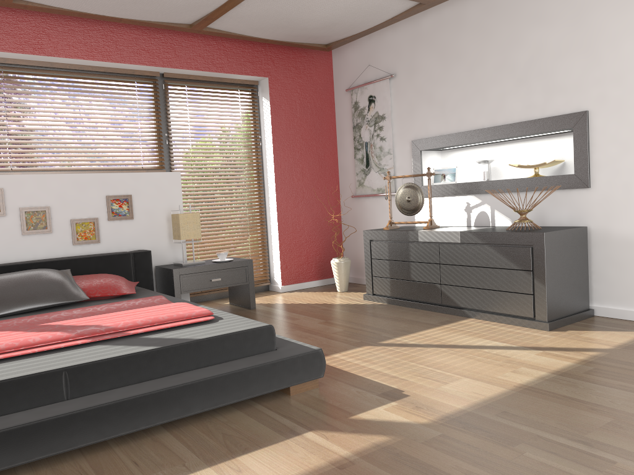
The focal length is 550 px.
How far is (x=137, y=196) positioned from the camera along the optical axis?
4495 millimetres

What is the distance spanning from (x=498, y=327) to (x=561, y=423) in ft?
4.99

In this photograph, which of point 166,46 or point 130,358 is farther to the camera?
point 166,46

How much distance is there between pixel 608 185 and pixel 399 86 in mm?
2116

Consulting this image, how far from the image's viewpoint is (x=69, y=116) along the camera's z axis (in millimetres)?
4445

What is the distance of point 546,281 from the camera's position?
3371mm

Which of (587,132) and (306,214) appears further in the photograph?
(306,214)

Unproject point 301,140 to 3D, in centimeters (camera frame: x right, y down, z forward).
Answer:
(-15, -99, 555)

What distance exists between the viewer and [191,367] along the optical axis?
7.73ft

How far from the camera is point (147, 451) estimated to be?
2009 mm

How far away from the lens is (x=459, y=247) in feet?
12.8

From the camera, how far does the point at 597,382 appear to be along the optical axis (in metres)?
2.44

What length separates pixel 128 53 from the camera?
14.9ft

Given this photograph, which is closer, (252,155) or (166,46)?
(166,46)

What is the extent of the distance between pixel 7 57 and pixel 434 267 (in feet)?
11.8

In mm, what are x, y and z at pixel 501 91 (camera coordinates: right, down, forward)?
(1396, -1101, 4147)

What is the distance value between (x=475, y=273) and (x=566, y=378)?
4.38ft

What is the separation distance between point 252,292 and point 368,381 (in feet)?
7.11

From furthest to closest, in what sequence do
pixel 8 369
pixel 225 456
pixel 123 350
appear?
pixel 123 350 → pixel 8 369 → pixel 225 456

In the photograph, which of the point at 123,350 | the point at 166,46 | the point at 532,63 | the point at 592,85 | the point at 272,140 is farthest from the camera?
the point at 272,140

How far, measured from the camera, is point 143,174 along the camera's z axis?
14.8 feet

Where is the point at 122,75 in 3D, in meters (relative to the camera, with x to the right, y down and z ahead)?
(-1.67, -1.39, 4.71)

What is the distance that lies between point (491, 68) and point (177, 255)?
2.96 m
